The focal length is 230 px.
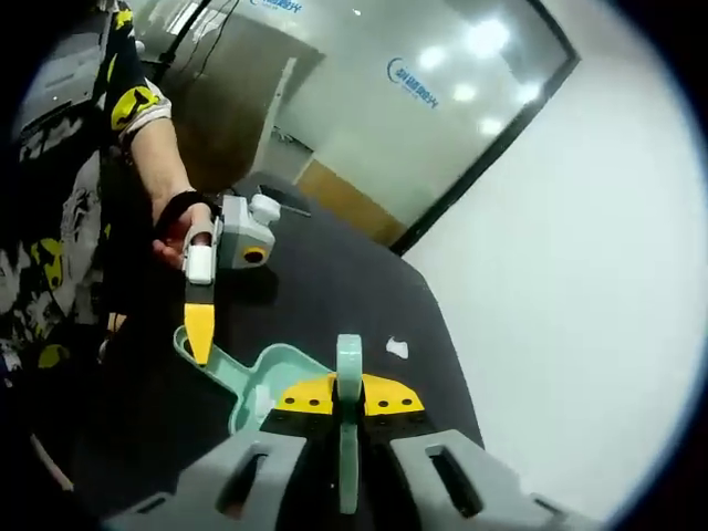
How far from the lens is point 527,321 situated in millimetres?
459

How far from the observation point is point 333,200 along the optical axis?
3.238 ft

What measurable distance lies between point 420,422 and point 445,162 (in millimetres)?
1005

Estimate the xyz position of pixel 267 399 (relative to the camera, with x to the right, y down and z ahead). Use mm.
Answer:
(-92, 145, 209)

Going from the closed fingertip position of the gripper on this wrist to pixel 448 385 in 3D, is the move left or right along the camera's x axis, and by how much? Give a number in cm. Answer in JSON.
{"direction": "right", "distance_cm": 20.9}

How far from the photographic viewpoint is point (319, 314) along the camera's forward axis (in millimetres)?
361

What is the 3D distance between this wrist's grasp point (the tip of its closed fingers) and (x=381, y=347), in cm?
29.3

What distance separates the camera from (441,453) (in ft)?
0.153

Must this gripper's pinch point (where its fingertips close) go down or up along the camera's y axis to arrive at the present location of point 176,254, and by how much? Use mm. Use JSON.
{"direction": "up", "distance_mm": 67}

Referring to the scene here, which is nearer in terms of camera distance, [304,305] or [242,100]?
[304,305]

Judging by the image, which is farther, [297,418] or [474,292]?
[474,292]

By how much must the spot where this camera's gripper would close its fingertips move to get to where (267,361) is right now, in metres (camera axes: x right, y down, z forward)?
(-0.106, 0.051, 0.104)

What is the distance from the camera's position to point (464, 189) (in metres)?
0.880

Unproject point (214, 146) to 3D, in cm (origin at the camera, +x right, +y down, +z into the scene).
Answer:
(-59.2, -50.8, 77.4)

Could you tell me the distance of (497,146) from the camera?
2.519ft

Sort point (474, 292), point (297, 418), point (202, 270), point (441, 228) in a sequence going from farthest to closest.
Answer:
point (441, 228) > point (474, 292) > point (202, 270) > point (297, 418)

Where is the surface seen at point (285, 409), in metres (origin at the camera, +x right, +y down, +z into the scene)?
(-0.024, 0.052, 0.070)

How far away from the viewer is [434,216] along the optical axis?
965 millimetres

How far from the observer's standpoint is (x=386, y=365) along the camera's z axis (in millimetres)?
376

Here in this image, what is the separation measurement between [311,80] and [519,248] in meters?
0.914

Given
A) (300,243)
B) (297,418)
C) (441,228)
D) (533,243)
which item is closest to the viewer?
(297,418)

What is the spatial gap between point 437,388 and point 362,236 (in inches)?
19.34

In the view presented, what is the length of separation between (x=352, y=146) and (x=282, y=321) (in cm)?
76.7

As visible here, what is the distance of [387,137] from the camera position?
80.8 centimetres

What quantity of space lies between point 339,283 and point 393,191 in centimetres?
64.2

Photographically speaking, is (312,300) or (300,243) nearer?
(312,300)

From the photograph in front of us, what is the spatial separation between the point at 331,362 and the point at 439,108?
93.1 centimetres
